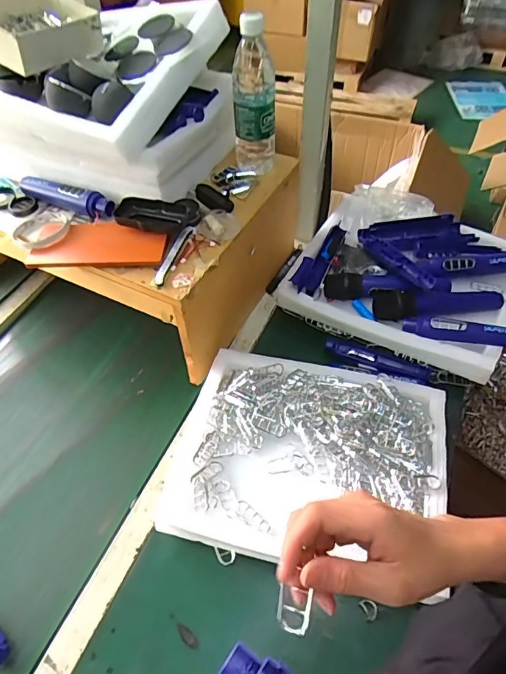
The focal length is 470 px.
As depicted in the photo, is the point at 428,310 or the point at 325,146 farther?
the point at 325,146

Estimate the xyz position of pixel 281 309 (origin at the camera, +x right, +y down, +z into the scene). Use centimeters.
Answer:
(5.1, -5.0, 84.9)

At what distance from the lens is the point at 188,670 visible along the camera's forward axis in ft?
1.723

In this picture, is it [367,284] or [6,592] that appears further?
[367,284]

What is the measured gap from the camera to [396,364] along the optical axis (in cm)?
76.3

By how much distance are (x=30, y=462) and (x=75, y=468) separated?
7.1 cm

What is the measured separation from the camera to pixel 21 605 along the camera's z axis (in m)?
0.574

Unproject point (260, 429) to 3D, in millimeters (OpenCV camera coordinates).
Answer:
(11, 132, 665)

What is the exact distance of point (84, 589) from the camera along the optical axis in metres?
0.584

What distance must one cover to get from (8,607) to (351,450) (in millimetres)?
471

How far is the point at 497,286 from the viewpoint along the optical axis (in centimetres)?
77.1

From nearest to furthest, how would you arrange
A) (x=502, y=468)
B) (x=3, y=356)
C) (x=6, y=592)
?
(x=6, y=592), (x=3, y=356), (x=502, y=468)

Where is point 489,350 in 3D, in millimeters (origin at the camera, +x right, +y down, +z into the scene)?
(345, 19, 685)

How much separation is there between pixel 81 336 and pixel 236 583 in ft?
1.591

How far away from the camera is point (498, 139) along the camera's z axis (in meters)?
2.204

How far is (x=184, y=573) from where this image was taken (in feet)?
1.926

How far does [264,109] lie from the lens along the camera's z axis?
2.310 ft

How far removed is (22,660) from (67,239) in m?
0.531

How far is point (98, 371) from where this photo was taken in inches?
31.22

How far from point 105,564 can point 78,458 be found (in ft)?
0.556

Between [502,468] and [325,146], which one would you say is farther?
[502,468]

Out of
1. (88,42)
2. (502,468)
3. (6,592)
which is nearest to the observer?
(6,592)

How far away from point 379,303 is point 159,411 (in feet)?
1.297
